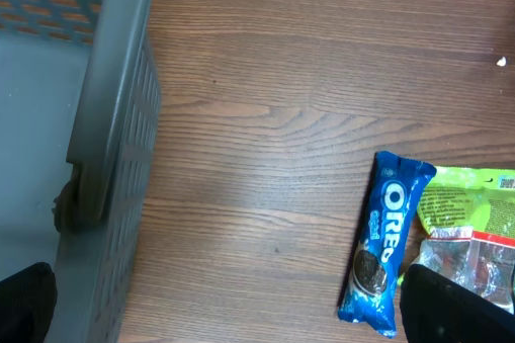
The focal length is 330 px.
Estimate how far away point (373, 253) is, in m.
0.36
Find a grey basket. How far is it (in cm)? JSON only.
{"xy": [30, 87], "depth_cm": 38.2}
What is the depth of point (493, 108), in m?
0.40
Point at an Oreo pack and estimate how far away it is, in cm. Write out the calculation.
Position in the image: (403, 174)
Edge pixels: (367, 321), (407, 159)
Size in the image = sqrt((407 - 367)**2 + (321 - 159)**2) = 167 px
Actual size ~ 18.7 cm
Distance = focal length * actual size / size in the image = 330 * 18.7 / 167 = 37.0 cm
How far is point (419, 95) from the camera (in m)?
0.40
